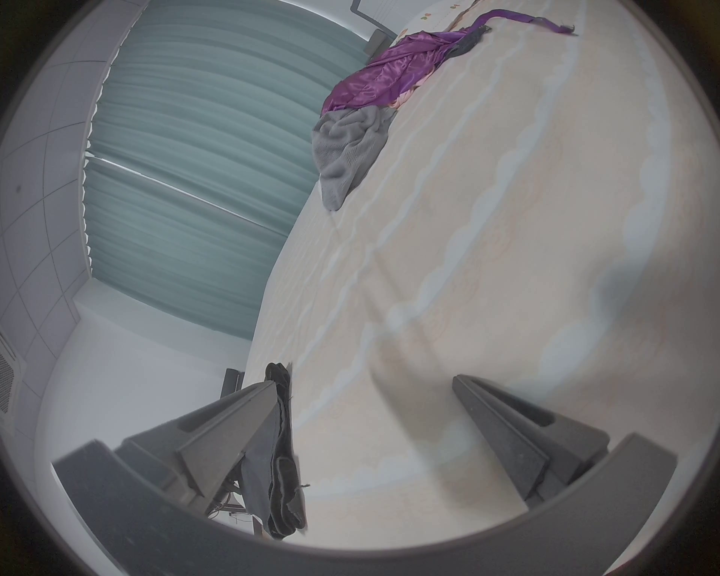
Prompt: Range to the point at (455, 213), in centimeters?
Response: Roughly 11.1 centimeters.

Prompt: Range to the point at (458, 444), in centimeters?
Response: Roughly 6.2 centimeters.

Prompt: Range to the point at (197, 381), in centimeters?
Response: Roughly 175.9 centimeters.

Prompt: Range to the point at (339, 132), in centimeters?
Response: Roughly 27.0 centimeters.

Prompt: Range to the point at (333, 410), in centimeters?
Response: Roughly 14.3 centimeters.

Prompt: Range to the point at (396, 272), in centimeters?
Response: Roughly 14.2 centimeters.

